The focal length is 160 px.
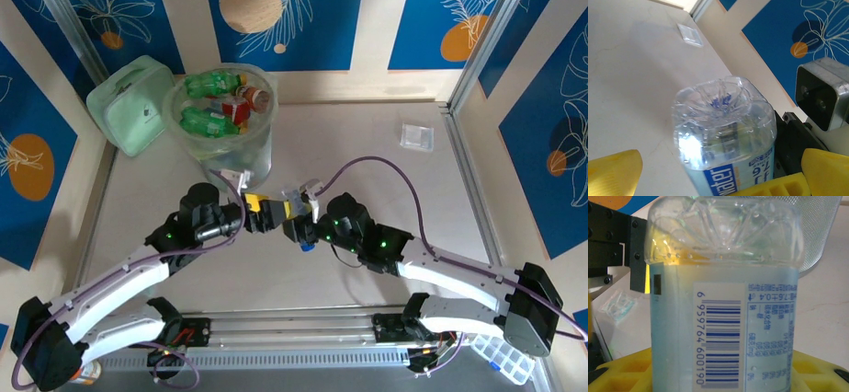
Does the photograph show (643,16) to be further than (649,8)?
No

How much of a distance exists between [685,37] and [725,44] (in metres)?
0.235

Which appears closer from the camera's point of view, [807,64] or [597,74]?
[807,64]

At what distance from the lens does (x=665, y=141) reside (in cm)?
33.8

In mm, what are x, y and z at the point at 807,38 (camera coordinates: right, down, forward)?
(332, -222, 597)

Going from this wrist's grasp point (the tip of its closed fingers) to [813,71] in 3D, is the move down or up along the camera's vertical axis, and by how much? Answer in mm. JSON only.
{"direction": "up", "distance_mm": 54}

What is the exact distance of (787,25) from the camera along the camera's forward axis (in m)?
0.623

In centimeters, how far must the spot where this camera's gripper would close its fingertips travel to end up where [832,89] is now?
8.2

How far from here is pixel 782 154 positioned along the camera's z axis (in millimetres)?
164

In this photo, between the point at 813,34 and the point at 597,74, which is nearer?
the point at 597,74

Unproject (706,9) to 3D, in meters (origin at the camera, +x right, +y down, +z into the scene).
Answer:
(-0.061, -0.439, 0.791)

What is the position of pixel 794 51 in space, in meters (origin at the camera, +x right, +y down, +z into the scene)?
(0.299, -0.182, 0.629)

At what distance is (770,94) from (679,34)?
0.451 meters

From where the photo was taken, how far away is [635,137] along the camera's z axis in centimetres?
30.2

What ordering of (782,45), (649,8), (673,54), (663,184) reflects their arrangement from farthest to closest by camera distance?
1. (782,45)
2. (649,8)
3. (673,54)
4. (663,184)

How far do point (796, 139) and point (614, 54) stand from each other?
407 mm

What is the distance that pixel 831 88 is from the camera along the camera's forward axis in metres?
0.102

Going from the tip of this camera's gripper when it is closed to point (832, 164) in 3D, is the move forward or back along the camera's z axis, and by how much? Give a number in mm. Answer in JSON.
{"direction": "back", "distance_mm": 23}

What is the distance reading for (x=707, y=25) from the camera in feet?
2.658

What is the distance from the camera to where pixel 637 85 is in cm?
36.2

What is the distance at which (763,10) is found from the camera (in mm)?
658

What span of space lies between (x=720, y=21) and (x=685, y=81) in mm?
440

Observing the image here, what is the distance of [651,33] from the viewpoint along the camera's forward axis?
494 millimetres

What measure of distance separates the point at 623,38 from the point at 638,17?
12.7 centimetres

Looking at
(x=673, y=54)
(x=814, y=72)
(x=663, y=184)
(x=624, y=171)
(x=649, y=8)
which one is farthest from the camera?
(x=649, y=8)

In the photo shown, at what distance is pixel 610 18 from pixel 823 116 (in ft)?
1.707

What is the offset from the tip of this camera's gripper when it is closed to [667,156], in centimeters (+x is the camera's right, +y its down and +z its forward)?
(-10.5, 8.4, 23.0)
